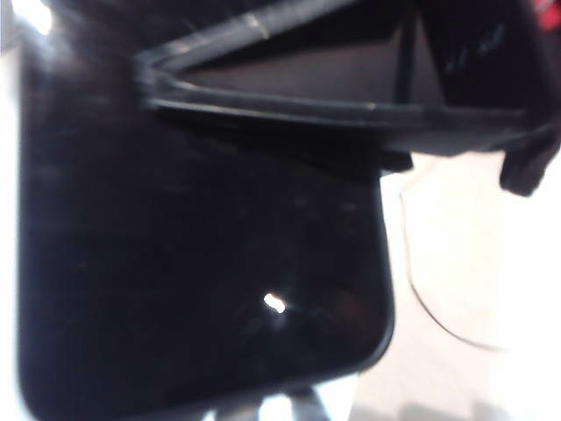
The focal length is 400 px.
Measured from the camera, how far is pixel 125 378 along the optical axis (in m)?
0.077

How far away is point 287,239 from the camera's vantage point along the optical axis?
0.315 ft

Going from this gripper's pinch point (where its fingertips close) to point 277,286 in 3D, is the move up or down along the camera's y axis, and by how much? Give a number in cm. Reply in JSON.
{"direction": "up", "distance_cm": 2.1}

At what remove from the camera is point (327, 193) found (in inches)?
4.10

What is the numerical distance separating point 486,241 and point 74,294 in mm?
516

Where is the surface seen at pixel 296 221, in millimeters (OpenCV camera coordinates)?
(2, 2, 99)

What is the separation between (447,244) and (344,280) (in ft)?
1.452

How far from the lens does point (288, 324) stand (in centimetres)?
9.1

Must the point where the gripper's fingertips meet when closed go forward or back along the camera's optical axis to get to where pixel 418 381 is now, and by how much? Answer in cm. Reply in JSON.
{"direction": "forward", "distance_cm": 32.0}

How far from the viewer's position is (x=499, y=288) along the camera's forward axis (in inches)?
18.28

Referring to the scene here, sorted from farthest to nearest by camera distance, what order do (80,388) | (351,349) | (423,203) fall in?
(423,203)
(351,349)
(80,388)

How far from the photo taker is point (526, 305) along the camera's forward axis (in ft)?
1.481

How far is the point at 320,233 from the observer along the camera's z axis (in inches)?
3.94

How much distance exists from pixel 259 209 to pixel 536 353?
1.450ft

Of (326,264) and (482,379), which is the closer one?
(326,264)

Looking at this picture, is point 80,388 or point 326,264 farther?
point 326,264

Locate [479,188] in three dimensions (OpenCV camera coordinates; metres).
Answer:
(0.264, -0.032, 0.553)

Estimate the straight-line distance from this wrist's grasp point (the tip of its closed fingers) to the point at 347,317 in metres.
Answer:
0.027

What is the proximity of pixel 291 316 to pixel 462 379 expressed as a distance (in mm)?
396

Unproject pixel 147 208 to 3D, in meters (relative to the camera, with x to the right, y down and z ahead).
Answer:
(-0.029, -0.001, 0.083)

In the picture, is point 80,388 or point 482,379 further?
point 482,379

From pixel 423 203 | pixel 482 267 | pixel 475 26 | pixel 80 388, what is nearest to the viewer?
pixel 80 388

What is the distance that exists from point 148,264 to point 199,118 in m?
0.036

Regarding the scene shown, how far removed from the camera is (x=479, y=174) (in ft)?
1.865

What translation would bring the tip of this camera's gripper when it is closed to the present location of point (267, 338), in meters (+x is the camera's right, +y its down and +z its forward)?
(0.005, -0.010, -0.006)

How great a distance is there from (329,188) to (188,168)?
0.120 feet

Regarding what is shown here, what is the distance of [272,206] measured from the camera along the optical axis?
3.81 inches
